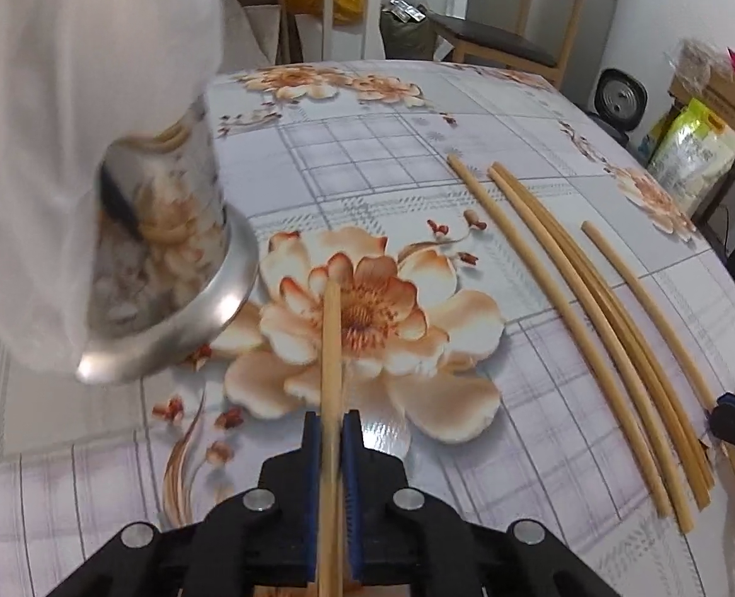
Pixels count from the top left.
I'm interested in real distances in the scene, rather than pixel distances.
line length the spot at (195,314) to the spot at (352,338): 62 millimeters.
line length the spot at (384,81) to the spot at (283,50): 1204 millimeters.
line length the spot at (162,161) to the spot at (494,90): 384 millimeters.
